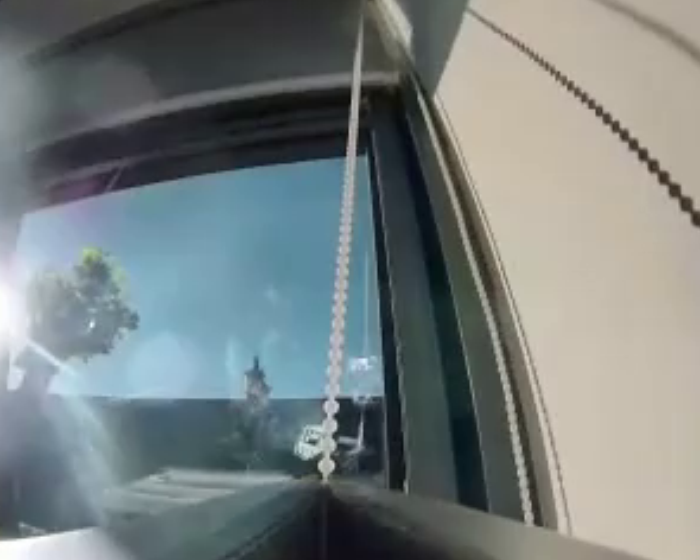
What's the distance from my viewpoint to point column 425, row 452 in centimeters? 22.2 cm
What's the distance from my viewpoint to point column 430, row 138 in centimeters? 38.1 cm
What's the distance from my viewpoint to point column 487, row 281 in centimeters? 26.2 cm
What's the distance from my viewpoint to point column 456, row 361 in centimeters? 24.1 cm
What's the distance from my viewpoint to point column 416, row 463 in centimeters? 21.8 cm
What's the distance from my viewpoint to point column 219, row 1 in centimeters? 93.5 cm
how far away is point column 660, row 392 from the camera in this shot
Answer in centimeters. 9.6 cm
